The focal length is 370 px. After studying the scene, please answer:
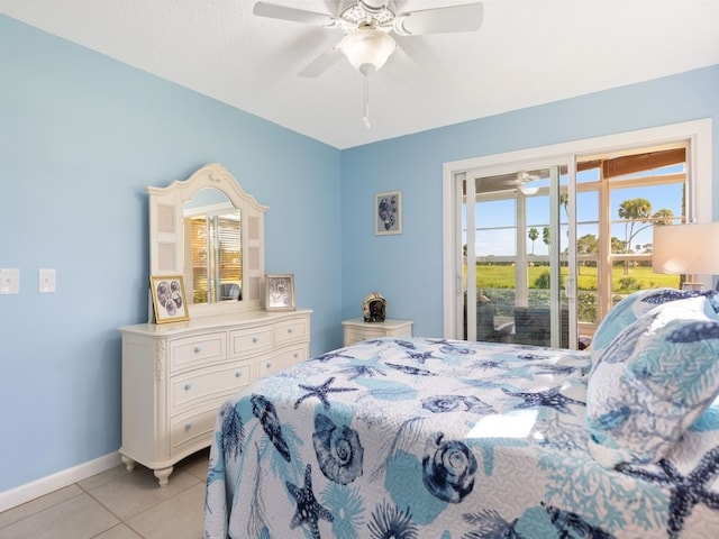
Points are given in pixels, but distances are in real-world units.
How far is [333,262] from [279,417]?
2794mm

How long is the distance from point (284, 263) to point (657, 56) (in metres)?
3.08

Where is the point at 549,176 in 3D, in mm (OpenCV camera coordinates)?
(1573, -766, 3074)

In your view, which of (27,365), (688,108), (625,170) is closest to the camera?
(27,365)

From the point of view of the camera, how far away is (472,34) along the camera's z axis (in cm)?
206

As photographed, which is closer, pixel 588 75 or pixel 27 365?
pixel 27 365

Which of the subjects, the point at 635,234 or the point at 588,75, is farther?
the point at 635,234

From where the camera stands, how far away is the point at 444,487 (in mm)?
1007

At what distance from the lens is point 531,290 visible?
317 centimetres

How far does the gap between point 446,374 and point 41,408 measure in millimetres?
2148

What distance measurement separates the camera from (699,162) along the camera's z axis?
248 cm

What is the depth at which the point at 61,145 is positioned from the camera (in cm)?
209

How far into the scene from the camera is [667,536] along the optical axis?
2.50ft

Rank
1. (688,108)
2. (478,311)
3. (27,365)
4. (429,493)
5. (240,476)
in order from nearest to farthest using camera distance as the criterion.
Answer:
1. (429,493)
2. (240,476)
3. (27,365)
4. (688,108)
5. (478,311)

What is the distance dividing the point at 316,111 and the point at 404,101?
736 mm

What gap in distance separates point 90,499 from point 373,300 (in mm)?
2459

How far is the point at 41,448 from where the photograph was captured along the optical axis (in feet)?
6.56

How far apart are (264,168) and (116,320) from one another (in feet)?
5.55

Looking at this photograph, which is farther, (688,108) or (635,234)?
(635,234)

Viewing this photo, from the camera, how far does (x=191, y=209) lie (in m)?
2.65

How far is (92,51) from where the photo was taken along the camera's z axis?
221 centimetres

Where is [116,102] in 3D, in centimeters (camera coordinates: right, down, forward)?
(-151, -103, 231)

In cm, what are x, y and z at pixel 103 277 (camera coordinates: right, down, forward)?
(-155, 5, 226)
